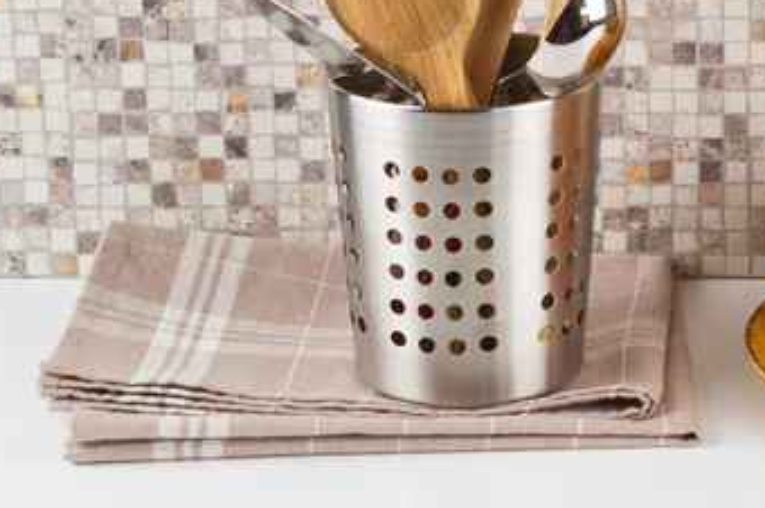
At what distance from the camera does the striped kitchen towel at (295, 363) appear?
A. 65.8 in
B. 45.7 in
B. 45.7 in

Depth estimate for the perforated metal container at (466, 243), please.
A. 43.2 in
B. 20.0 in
A. 43.2 in

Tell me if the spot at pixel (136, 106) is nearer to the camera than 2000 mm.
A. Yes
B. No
A. Yes

